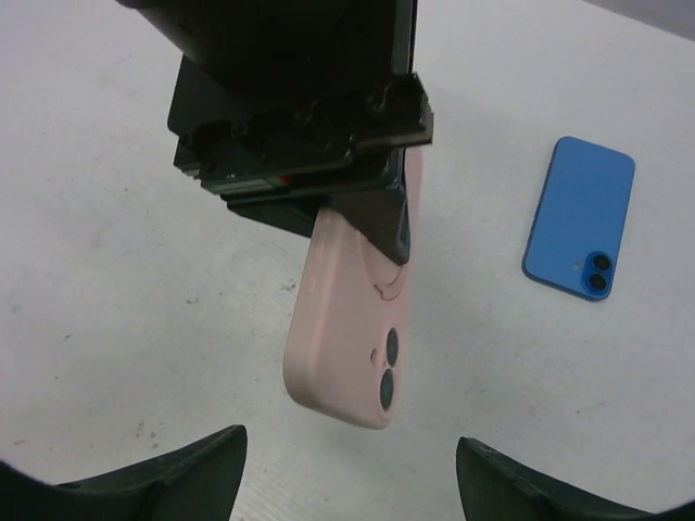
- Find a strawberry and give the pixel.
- This image doesn't seem to have a strawberry in it.
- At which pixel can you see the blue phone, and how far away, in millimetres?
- <579, 217>, 330 mm
